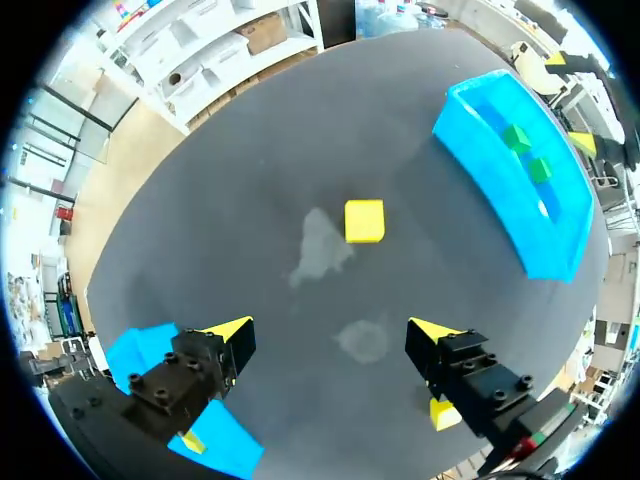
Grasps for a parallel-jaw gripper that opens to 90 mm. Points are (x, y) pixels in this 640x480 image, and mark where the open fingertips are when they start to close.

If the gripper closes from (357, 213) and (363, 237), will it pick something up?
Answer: No

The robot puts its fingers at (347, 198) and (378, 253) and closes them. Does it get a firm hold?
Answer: Yes

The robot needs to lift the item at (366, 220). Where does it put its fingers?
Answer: [[334, 225], [391, 225]]

